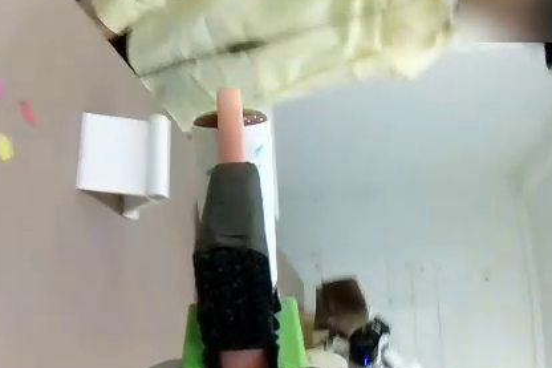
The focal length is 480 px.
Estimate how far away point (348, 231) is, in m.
4.098
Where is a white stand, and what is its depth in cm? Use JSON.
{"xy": [125, 152], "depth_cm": 59.6}
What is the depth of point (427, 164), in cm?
374.0
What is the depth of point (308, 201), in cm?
427.2
